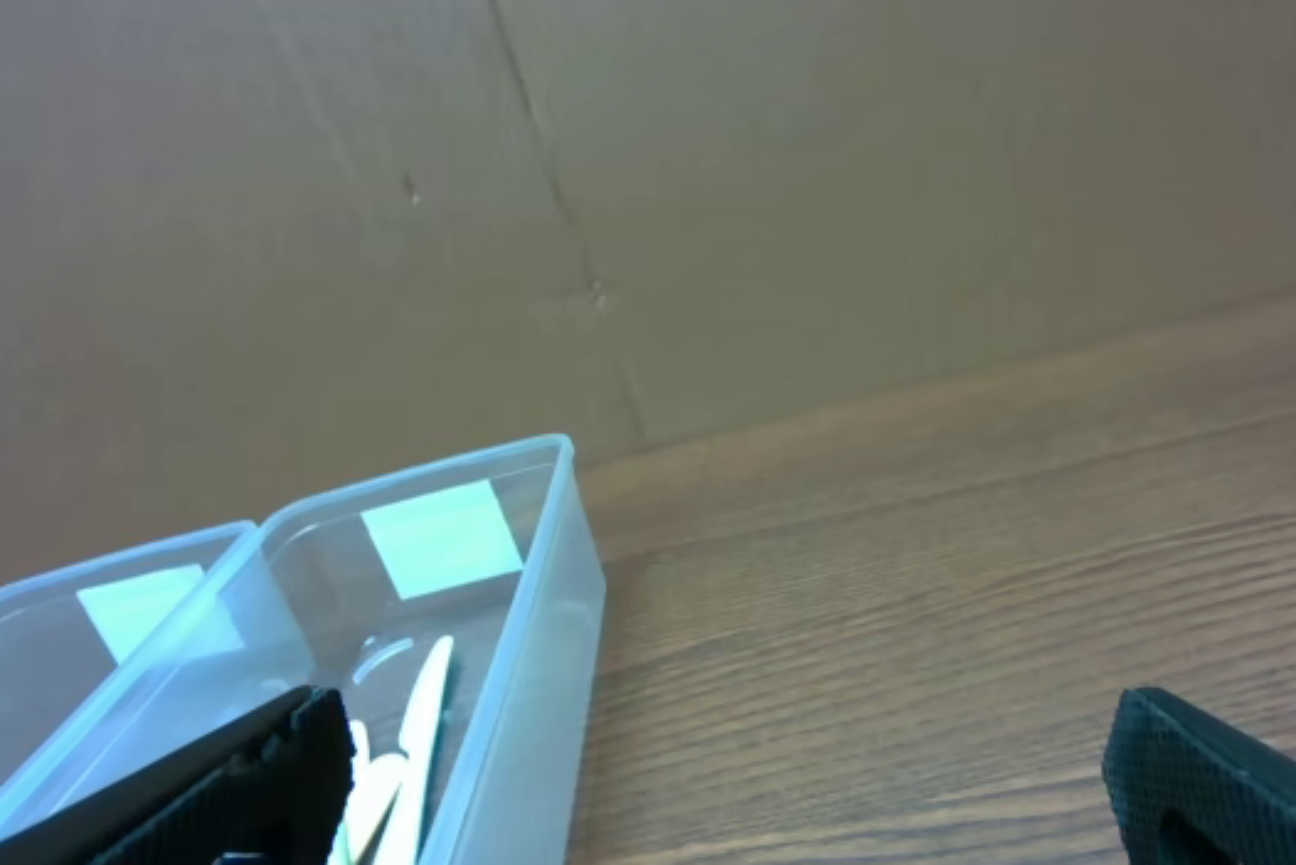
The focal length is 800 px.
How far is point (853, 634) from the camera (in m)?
0.387
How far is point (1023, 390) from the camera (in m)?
0.561
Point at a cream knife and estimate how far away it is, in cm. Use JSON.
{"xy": [420, 723], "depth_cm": 40.7}
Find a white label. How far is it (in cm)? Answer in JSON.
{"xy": [442, 533], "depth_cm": 47.2}
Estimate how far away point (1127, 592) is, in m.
0.360
